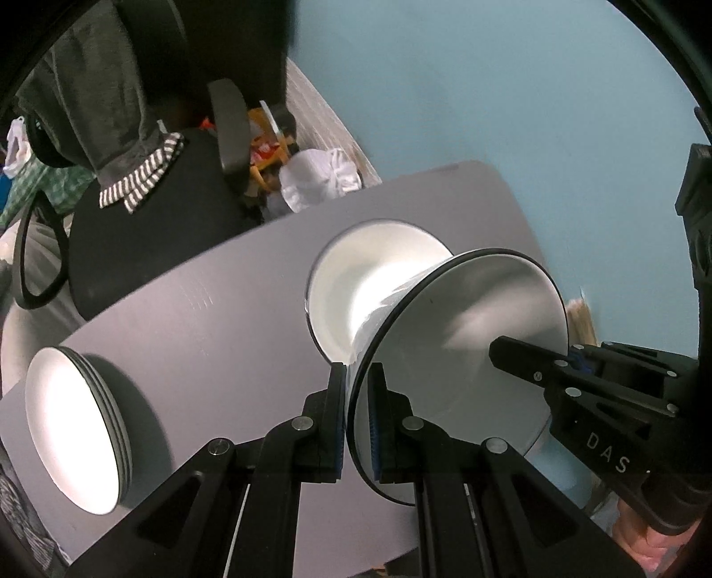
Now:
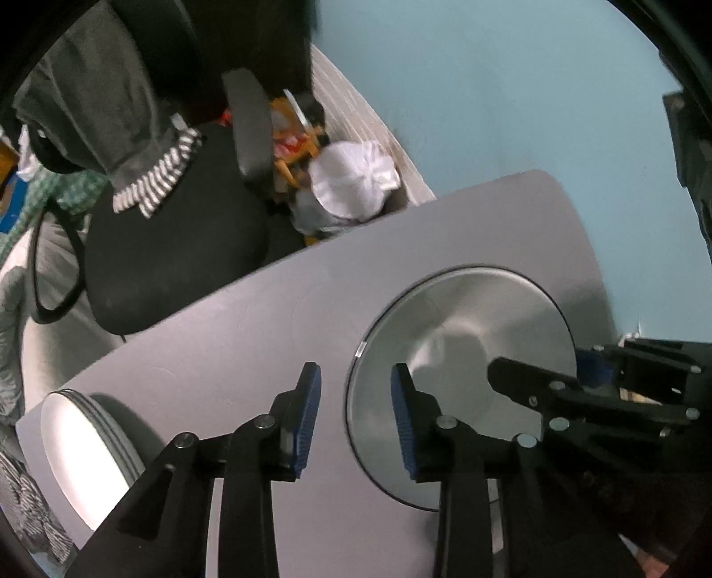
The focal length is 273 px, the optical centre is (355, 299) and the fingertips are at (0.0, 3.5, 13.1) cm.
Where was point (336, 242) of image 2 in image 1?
[298, 219]
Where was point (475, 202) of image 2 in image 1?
[414, 187]
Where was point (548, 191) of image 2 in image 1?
[484, 177]
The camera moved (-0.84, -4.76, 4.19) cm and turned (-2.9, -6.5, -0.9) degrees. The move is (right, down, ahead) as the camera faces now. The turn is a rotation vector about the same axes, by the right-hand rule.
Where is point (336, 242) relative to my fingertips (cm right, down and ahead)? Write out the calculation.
In image 1: (298, 219)
Lens distortion: too large to triangulate
Depth by eye ≈ 19.5 cm
Right of the camera = (x − centre x) × depth ÷ focal length = (336 − 355) × 19.5 ÷ 273 = -1.4 cm
Down from the camera = (y − centre y) × depth ÷ focal length = (242 − 299) × 19.5 ÷ 273 = -4.1 cm
Offset = (right, down, depth) − fingertips = (-1.4, -4.1, 19.5) − (0.0, 3.5, 13.1) = (-1.4, -7.6, 6.4) cm
If I closed now, would that point be between the fingertips? no
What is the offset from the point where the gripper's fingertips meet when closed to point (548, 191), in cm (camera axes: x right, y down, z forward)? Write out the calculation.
In image 1: (484, 177)
Lens distortion: too large to triangulate
Depth by eye ≈ 21.8 cm
Right of the camera ≈ 20.5 cm
Down from the camera ≈ -11.4 cm
Offset = (right, down, depth) − fingertips = (20.5, -11.4, 21.8) − (0.0, 3.5, 13.1) = (20.5, -14.9, 8.7) cm
If I closed now, would that point be between the fingertips? no
